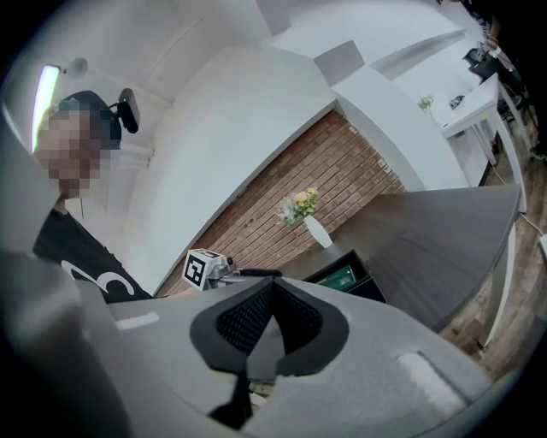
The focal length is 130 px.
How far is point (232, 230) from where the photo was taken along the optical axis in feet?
3.548

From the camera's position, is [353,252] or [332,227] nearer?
[353,252]

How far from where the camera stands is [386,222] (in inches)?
16.44

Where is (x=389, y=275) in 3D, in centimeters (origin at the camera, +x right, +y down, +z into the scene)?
(27.5, 14.0, 23.5)

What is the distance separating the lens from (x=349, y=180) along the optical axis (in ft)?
2.531

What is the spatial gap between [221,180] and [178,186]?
565 millimetres

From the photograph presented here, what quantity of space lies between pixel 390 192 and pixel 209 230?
4.945ft

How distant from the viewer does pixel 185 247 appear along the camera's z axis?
1.131 metres

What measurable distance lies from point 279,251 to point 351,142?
95.0cm

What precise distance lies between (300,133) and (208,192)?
81.1 centimetres

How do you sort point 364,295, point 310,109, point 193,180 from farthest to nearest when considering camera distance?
point 193,180, point 310,109, point 364,295

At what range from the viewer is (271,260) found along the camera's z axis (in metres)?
1.004

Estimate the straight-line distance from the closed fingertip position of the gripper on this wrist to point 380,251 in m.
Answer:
0.408

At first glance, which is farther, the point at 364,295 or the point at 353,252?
the point at 353,252

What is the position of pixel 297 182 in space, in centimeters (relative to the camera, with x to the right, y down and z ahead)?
(16.0, -23.9, 87.8)

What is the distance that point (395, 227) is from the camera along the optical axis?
354 millimetres

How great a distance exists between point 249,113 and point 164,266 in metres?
1.994

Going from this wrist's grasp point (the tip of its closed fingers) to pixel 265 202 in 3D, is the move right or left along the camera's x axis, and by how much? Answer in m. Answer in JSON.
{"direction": "left", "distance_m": 0.065}

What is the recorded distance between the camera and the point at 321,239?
0.689 metres

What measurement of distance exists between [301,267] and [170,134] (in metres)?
1.820

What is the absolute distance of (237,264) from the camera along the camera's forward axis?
111.4cm

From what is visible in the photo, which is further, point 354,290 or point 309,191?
point 309,191

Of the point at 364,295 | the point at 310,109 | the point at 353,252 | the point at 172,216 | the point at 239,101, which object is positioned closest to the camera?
the point at 364,295

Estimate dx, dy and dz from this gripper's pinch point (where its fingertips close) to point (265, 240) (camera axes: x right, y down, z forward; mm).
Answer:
(-68, 135, 895)

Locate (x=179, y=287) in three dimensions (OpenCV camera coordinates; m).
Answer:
(-1.376, 1.017, 1.489)

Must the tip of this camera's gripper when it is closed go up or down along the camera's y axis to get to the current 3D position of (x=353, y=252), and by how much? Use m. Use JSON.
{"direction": "down", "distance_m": 0.038}

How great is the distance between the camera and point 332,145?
776 millimetres
